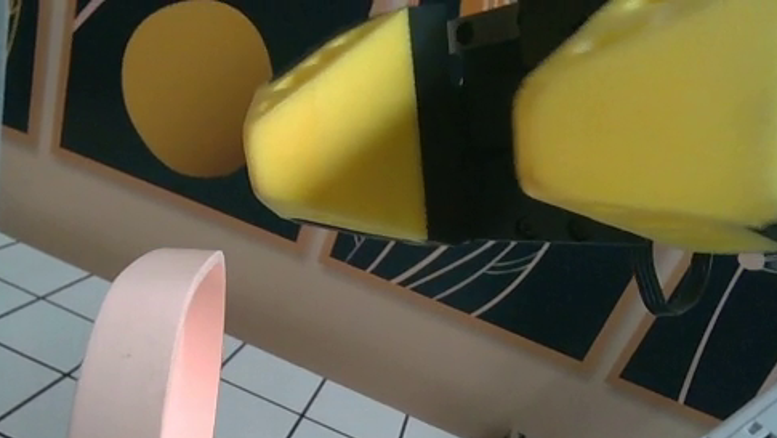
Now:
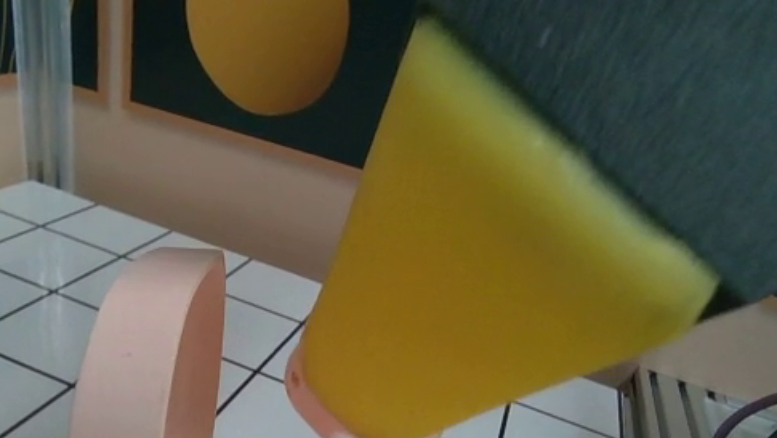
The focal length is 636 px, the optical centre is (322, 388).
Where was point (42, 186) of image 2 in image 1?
out of view
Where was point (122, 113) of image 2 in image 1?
[50, 157]
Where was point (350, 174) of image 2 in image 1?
[265, 238]
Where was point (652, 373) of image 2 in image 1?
[522, 436]
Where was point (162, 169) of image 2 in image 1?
[86, 213]
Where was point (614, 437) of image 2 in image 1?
out of view
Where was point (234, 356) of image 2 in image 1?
hidden
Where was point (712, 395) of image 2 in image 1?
out of view
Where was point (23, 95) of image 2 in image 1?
out of view
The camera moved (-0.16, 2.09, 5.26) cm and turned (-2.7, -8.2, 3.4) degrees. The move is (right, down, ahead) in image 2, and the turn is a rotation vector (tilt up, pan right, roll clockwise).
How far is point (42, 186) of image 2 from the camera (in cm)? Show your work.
Match in image 1: out of view, so can't triangulate
Estimated depth ~ 74.2 cm
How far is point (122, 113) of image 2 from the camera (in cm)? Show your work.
Match in image 1: (50, 157)
Lens distortion: small
With the camera's turn undone = (50, 157) rotated by (2.7, 8.2, -3.4) degrees = (135, 149)
Parallax in y = 149 - 113 = 36 px
Pixels from centre = 149 - 388 = -239 px
Depth = (focal length * move down - pixels from centre * move ahead) / parallax = (636 * 2.09 - (-239) * 5.26) / 36 = (1329.24 - (-1257.14)) / 36 = 2586.38 / 36 = 71.8 cm
